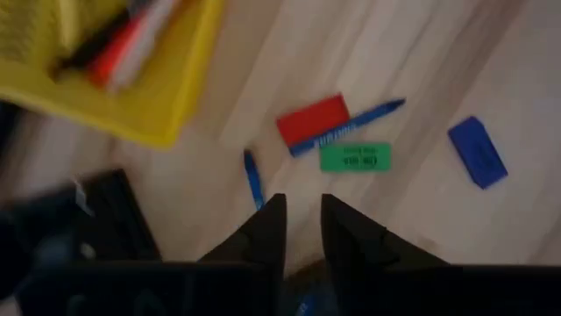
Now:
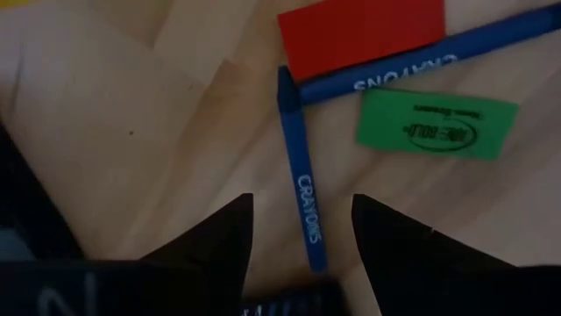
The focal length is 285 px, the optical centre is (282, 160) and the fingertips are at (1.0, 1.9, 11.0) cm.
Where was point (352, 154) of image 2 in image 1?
[321, 177]
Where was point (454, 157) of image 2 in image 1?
[371, 172]
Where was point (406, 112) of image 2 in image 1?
[341, 153]
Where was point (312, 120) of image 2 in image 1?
[299, 164]
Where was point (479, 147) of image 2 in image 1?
[379, 165]
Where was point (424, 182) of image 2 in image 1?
[361, 187]
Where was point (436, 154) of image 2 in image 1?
[362, 172]
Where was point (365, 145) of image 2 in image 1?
[327, 171]
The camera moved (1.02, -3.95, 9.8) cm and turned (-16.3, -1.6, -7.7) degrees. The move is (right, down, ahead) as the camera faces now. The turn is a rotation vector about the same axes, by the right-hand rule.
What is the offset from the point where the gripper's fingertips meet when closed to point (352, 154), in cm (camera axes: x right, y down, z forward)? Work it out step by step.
Same point in image 1: (321, 177)
Lens distortion: small
With the camera's turn undone = (321, 177) rotated by (16.3, 1.6, 7.7) degrees = (333, 101)
Disparity in y = 101 - 154 = -53 px
Pixels from centre = 101 - 160 = -59 px
Depth = (focal length · move down - pixels from centre · move ahead) / disparity = (285 · (-3.95) - (-59) · 9.8) / (-53) = (-1125.75 - (-578.2)) / (-53) = -547.55 / (-53) = 10.3 cm
Right of the camera = (x - centre x) · depth / focal length = (352 - 282) · 10.3 / 285 = 2.5 cm
Down from the camera = (y - centre y) · depth / focal length = (154 - 160) · 10.3 / 285 = -0.2 cm
From the fingertips = (right, down, depth) - fingertips = (2.5, -0.2, 10.3) - (1.0, 1.9, 11.0) = (1.5, -2.1, -0.7) cm
Would the fingertips close on that exact spot? no
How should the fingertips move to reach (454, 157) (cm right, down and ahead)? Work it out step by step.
Same point in image 1: (371, 172)
Lens distortion: small
With the camera's turn undone = (371, 172) rotated by (16.3, 1.6, 7.7) degrees = (385, 103)
Disparity in x = 385 - 454 = -69 px
Pixels from centre = 385 - 282 = 103 px
Depth = (focal length · move right - pixels from centre · move ahead) / disparity = (285 · 1.02 - 103 · 9.8) / (-69) = (290.7 - 1009.4) / (-69) = -718.7 / (-69) = 10.4 cm
Right of the camera = (x - centre x) · depth / focal length = (454 - 282) · 10.4 / 285 = 6.3 cm
Down from the camera = (y - centre y) · depth / focal length = (157 - 160) · 10.4 / 285 = -0.1 cm
From the fingertips = (right, down, depth) - fingertips = (6.3, -0.1, 10.4) - (1.0, 1.9, 11.0) = (5.3, -2.0, -0.6) cm
Would the fingertips close on that exact spot? no
